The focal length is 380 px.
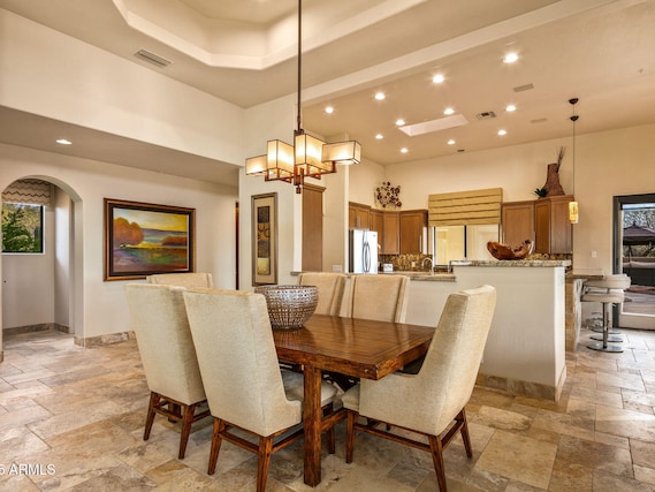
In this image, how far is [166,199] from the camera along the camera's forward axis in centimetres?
591

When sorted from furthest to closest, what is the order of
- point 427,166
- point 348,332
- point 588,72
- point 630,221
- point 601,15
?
point 427,166, point 630,221, point 588,72, point 601,15, point 348,332

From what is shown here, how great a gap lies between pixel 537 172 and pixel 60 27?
6897 mm

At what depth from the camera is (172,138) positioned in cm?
451

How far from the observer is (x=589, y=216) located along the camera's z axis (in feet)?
19.9

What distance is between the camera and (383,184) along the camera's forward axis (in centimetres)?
806

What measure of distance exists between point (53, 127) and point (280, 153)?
2.56 meters

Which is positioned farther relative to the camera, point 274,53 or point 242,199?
point 242,199

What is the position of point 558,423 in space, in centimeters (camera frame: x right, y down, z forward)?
(165, 126, 262)

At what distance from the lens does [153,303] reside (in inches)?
86.5

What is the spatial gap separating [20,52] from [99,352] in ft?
11.0

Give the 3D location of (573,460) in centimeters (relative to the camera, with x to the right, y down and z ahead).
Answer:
(143, 124, 214)

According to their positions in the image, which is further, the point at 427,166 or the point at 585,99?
the point at 427,166

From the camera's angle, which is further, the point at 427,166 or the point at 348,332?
the point at 427,166

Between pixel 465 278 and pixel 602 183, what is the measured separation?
170 inches

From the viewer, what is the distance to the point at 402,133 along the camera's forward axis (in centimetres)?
612

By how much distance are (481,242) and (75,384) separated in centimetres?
641

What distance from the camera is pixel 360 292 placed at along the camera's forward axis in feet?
10.1

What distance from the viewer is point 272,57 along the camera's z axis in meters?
4.07

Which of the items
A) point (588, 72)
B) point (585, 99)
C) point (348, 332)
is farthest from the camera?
point (585, 99)

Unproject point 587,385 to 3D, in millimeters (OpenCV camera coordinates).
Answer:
(2380, 1272, 3355)

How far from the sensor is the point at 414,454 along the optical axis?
7.34 feet

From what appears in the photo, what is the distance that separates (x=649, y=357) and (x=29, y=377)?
22.0 feet
